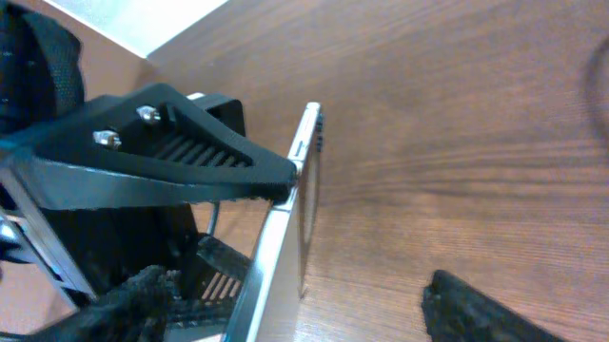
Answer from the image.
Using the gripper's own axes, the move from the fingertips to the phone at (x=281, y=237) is 0.6 centimeters to the left, 1.5 centimeters up and 0.3 centimeters forward.
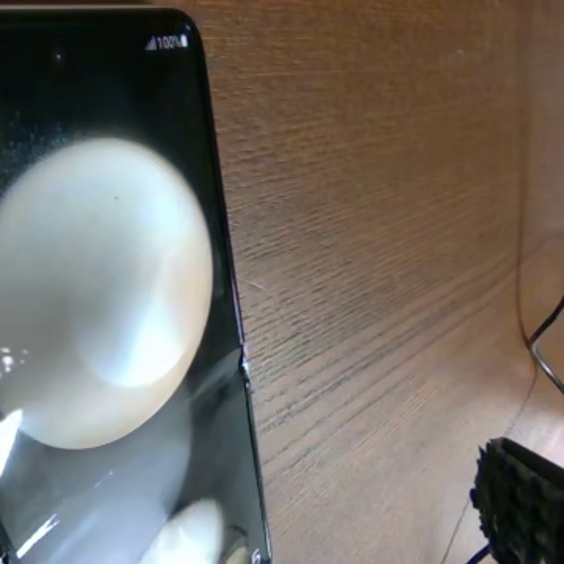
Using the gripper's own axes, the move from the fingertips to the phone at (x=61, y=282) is 3.2 centimeters to the left, 3.3 centimeters up and 0.9 centimeters forward.
